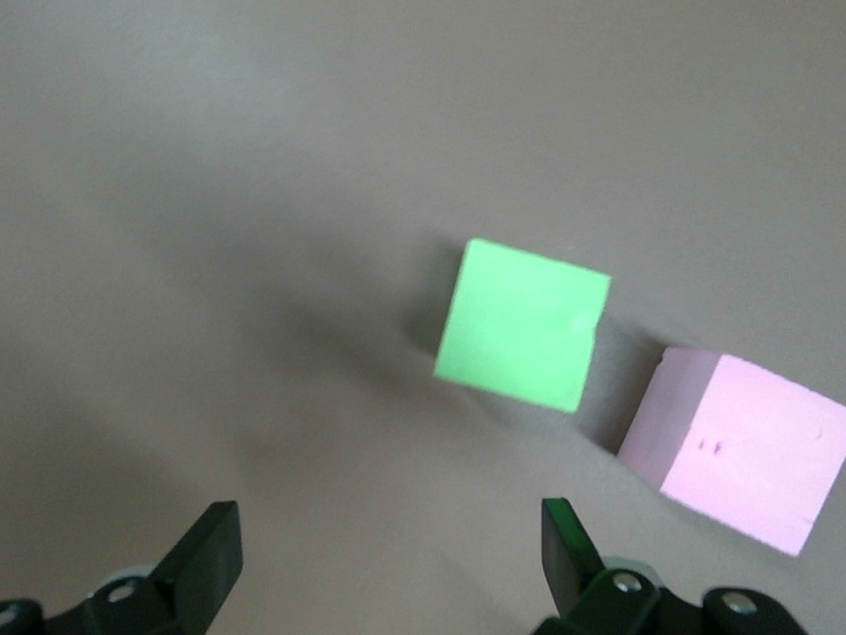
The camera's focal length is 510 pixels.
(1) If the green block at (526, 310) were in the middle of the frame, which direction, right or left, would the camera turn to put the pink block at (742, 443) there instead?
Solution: right
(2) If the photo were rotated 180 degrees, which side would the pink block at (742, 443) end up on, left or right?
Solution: left
